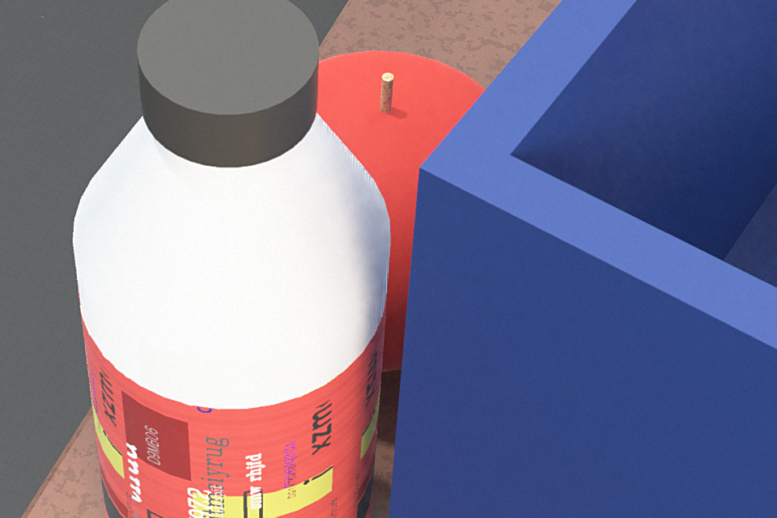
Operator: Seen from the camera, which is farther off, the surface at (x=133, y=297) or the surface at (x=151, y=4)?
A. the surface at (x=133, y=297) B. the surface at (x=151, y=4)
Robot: B. the surface at (x=151, y=4)
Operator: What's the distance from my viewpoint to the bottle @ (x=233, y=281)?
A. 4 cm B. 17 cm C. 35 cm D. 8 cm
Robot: C. 35 cm
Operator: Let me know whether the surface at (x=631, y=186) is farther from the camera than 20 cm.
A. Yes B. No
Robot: A. Yes
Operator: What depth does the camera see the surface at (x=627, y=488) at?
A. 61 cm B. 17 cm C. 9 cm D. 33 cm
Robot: D. 33 cm
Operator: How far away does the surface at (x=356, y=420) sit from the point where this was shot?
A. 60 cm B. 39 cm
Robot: B. 39 cm
